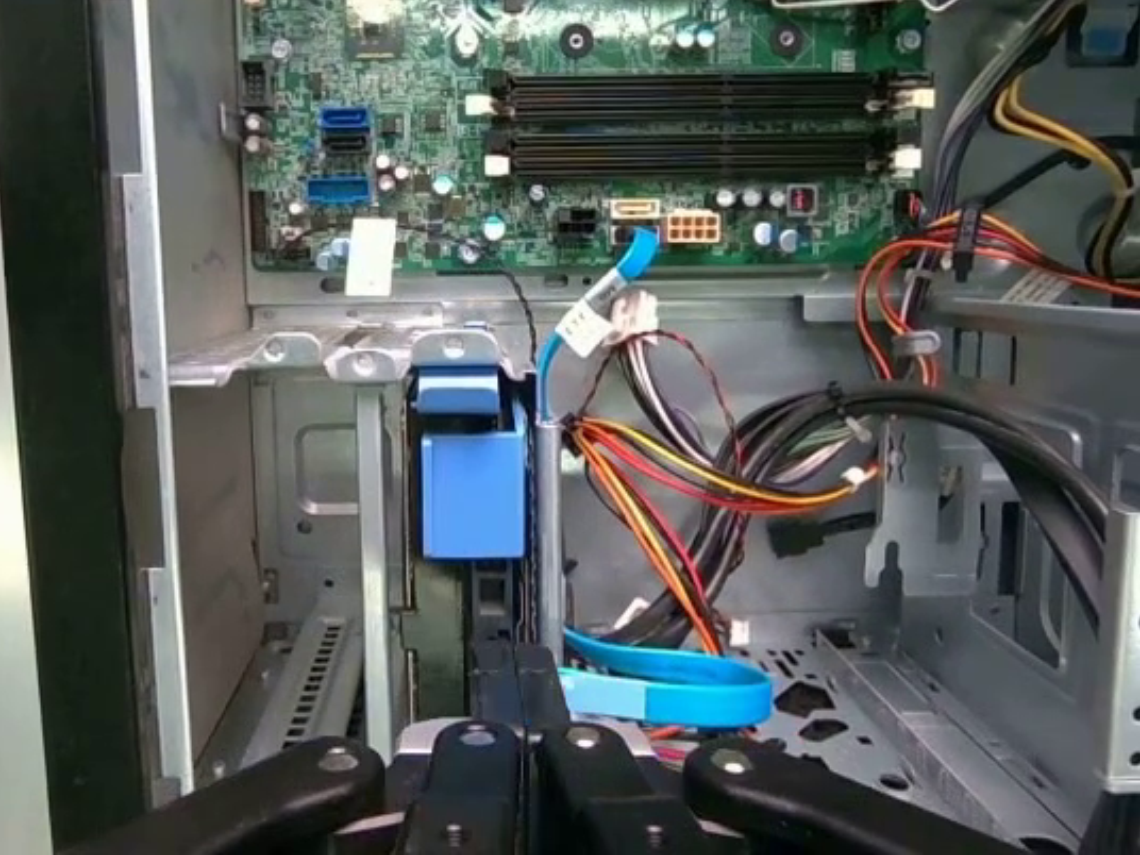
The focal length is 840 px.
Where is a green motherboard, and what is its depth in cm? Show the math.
Position in the image: (517, 52)
Edges: (241, 53), (921, 53)
Size in pixels = 921 − 241 = 680 px
Actual size ≈ 24.3 cm
Depth = focal length × actual size ÷ size in pixels = 840 × 24.3 ÷ 680 = 30.0 cm
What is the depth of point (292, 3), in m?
0.30
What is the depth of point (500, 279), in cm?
31.5
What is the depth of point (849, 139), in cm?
29.7
